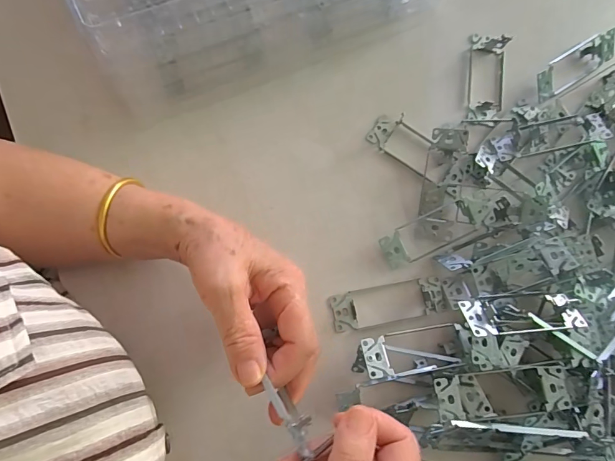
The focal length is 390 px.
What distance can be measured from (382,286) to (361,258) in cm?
3.3

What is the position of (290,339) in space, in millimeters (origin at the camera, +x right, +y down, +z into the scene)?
(-11, 71, 253)

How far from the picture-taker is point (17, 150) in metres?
0.314

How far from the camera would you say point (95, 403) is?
20.4 centimetres

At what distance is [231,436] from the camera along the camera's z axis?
33.8cm

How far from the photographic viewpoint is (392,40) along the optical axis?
0.419 m

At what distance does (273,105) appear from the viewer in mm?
398

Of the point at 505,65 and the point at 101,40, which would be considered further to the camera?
the point at 505,65

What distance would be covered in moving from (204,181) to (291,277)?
17.1 centimetres

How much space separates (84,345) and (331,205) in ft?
0.785

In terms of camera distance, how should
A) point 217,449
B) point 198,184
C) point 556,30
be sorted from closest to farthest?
point 217,449 → point 198,184 → point 556,30

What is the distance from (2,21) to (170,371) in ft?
1.406

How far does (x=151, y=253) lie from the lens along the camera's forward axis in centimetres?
31.4

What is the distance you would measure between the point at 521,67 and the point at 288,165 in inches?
10.80

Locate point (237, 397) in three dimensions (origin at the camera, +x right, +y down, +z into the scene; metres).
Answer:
(-0.063, 0.150, 0.349)

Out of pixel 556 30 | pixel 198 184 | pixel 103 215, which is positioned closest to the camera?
pixel 103 215

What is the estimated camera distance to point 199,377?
13.74 inches

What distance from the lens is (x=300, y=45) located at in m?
0.388

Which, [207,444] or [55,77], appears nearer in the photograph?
[207,444]

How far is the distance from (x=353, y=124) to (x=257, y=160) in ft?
0.344

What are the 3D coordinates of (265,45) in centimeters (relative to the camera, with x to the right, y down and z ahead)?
(-3.9, -17.0, 35.9)

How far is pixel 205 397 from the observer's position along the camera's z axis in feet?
1.133
